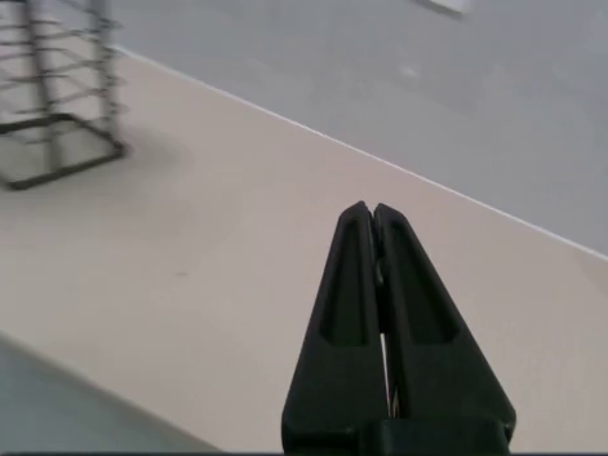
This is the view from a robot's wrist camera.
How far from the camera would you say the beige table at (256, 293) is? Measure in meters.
0.444 m
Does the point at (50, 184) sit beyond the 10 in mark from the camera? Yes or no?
yes
